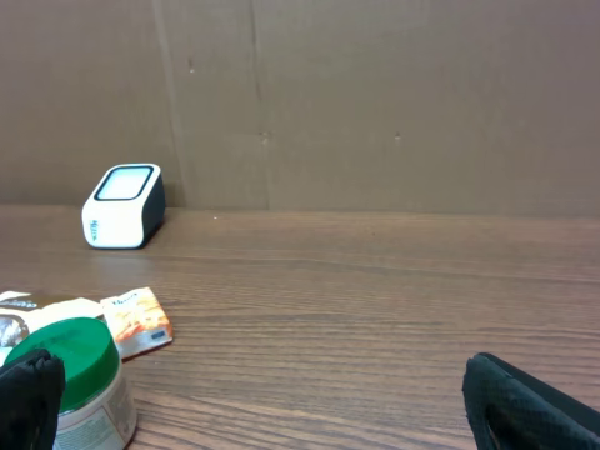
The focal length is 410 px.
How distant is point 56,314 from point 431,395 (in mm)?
353

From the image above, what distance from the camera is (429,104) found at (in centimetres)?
55.0

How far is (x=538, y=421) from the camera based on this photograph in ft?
0.24

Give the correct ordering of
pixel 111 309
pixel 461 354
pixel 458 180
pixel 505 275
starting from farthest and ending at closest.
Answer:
pixel 458 180
pixel 505 275
pixel 111 309
pixel 461 354

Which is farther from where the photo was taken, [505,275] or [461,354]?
[505,275]

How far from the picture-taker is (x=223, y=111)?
1.982 feet

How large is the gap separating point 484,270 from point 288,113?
1.087ft

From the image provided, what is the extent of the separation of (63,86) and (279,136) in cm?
37.4

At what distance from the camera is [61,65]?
2.042 feet

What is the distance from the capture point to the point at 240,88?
583 mm

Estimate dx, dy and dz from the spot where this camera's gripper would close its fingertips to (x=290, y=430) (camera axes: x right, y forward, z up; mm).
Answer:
(0, 196, -113)

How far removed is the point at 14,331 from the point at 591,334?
20.54 inches

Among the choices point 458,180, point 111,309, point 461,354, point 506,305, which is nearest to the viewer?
point 461,354

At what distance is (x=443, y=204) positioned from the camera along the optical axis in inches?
23.89

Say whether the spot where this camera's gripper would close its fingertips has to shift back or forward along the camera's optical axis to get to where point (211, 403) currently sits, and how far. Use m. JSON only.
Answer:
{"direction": "forward", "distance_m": 0.219}

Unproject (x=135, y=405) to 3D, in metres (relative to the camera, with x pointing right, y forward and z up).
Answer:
(-0.131, 0.313, -0.144)

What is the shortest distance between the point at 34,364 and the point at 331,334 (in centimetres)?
32.2

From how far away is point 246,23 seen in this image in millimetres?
544

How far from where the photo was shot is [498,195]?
587 mm

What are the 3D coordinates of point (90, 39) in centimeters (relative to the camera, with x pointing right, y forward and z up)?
(-32.1, 59.4, 28.4)

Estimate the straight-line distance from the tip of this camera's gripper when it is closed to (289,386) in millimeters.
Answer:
251

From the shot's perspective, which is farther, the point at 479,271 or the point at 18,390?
the point at 479,271

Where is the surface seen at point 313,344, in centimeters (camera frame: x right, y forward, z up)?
(1.1, 37.1, -10.9)

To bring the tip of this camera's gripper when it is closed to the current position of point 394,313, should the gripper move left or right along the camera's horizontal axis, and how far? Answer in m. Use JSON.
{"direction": "right", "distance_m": 0.099}

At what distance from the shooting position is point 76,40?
0.60 m

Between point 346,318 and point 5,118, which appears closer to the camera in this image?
point 346,318

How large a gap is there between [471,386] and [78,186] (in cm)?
77.6
